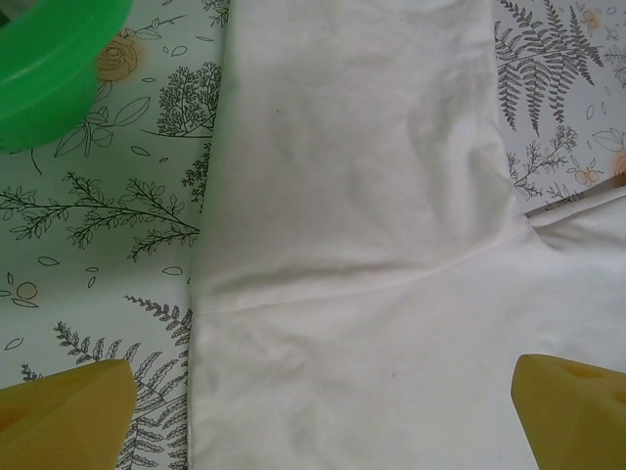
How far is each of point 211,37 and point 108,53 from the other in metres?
0.05

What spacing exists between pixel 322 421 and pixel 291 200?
108 mm

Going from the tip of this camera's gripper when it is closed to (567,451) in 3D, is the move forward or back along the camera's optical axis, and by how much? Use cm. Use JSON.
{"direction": "back", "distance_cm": 1.8}

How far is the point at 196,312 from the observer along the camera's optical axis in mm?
174

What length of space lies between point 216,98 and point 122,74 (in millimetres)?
45

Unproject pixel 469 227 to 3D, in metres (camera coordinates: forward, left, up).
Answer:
(0.218, -0.088, 0.005)

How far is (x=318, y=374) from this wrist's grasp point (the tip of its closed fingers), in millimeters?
95

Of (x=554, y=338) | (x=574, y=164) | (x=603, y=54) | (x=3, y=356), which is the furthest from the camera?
(x=603, y=54)

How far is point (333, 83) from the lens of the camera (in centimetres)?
21.2

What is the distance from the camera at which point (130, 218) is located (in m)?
0.17

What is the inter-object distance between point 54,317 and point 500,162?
24.8cm

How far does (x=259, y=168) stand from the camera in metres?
0.19

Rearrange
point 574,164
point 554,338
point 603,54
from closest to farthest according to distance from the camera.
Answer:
point 554,338
point 574,164
point 603,54

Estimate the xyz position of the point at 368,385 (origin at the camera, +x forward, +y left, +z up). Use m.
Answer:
(0.188, -0.026, -0.074)

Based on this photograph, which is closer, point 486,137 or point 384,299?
point 384,299

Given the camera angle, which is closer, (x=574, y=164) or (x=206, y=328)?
(x=206, y=328)

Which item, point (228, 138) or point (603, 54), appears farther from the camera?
point (603, 54)

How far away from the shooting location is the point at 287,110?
0.20 m

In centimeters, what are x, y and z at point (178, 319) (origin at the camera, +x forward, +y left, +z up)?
(17.2, 6.2, -3.8)

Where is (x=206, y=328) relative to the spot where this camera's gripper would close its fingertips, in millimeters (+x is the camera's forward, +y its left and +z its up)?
(80, 52, -8)

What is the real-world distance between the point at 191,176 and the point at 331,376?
118 millimetres

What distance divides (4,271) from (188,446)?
107mm

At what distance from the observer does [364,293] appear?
0.20 metres

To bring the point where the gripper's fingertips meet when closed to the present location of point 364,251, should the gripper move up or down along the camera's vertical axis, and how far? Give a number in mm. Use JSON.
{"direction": "up", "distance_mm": 26}

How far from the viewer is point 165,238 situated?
17.7 centimetres

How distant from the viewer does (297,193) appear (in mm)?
196

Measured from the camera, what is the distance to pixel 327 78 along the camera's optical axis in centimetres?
21.2
